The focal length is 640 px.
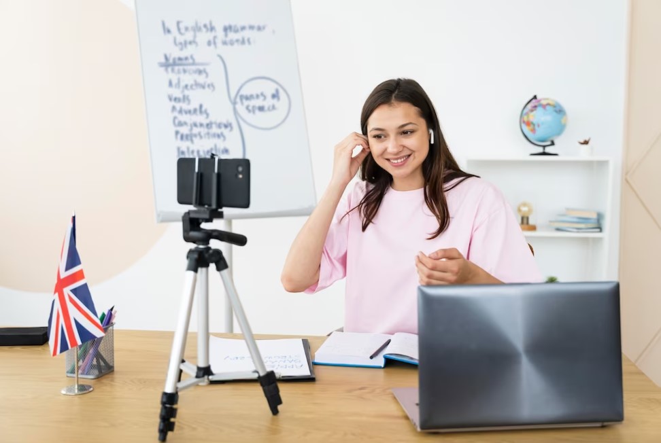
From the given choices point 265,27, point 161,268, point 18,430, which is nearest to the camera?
point 18,430

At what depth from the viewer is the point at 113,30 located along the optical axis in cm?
341

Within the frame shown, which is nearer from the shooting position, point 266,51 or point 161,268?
point 266,51

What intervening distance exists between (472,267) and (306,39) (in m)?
2.05

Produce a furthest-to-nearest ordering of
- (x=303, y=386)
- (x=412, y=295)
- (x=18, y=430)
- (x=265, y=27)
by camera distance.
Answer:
(x=265, y=27)
(x=412, y=295)
(x=303, y=386)
(x=18, y=430)

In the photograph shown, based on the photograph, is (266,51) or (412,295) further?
(266,51)

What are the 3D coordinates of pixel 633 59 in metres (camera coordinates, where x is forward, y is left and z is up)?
(3.10, -1.48, 0.79)

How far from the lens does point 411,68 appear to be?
10.6ft

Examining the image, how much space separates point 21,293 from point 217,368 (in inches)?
108

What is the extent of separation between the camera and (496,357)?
3.26ft

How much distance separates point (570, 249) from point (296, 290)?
6.16 feet

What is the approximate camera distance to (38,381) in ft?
4.25

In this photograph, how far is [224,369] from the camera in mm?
1309

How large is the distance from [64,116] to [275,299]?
154 cm

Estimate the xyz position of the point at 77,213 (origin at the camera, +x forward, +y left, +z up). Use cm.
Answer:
(354, 141, 5)

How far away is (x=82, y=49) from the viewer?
345 centimetres

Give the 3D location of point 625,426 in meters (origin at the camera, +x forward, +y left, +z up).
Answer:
(1.06, -0.49, -0.34)

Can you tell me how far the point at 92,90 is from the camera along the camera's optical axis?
3457mm

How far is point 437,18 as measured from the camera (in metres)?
3.22

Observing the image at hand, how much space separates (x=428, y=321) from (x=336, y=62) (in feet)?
8.16

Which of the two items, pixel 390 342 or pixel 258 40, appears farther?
pixel 258 40

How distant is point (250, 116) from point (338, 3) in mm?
970

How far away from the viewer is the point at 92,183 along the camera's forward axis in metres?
3.52
